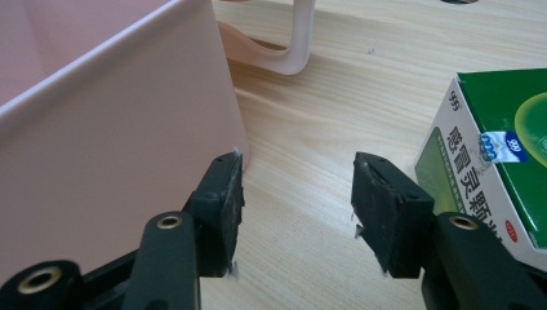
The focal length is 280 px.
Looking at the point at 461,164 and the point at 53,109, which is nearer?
the point at 53,109

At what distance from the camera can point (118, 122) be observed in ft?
0.284

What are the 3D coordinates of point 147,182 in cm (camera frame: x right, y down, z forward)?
(-5.1, 1.1, 11.4)

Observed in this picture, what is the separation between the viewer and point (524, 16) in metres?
0.279

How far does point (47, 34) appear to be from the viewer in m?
0.237

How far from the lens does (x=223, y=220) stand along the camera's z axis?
0.070 m

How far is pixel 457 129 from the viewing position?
5.21 inches

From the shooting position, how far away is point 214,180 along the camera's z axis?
0.260 feet

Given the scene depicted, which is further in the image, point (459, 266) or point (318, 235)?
point (318, 235)

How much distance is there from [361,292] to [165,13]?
15.7cm

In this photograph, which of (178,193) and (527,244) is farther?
(178,193)

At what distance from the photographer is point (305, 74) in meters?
0.266

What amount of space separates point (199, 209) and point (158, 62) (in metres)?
0.052

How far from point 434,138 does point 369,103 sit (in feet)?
0.269

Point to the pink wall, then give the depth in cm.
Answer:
(116, 129), 8.7 cm

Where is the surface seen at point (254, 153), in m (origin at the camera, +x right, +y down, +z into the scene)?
(-0.014, -0.001, 0.217)

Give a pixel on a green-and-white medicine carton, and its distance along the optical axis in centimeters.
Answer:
(496, 155), 10.7 centimeters

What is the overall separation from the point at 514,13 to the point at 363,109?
0.208m

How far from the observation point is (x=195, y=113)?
0.128 metres
